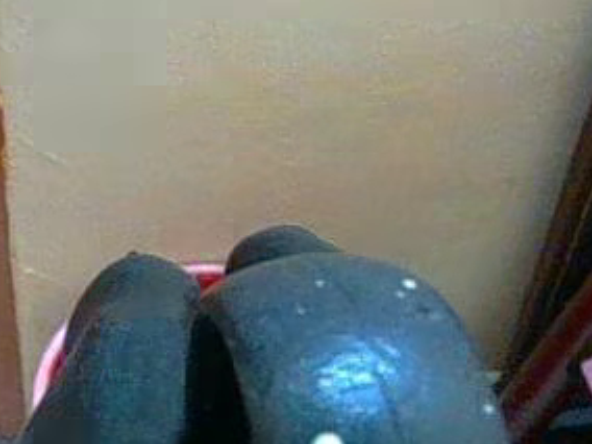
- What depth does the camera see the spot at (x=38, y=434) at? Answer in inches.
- 2.5 in from the camera.
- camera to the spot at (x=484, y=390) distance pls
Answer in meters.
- 0.067 m.
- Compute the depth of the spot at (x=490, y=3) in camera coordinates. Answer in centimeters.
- The spot at (x=490, y=3) sits about 58.8 cm away.
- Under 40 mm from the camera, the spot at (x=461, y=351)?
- no
